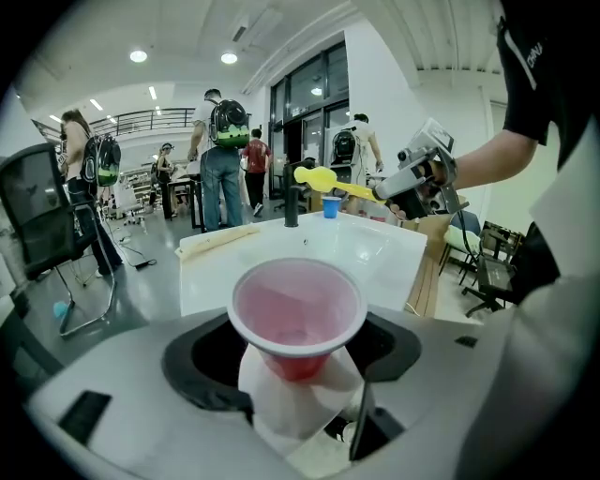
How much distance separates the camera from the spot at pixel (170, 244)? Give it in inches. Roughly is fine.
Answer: Its depth is about 53 in.
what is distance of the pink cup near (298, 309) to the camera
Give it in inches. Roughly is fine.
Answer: Looks like 4 in.
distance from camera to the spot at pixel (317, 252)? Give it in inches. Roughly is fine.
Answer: The spot at pixel (317, 252) sits about 12 in away.
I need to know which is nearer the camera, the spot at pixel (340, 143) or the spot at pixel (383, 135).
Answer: Should be the spot at pixel (340, 143).
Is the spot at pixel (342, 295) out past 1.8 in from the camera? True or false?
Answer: true
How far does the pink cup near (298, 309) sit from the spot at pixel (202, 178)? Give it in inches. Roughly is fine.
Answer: My estimate is 59 in.
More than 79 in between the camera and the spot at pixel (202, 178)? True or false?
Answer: false
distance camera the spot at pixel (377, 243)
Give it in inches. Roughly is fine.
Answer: 14 in, roughly.
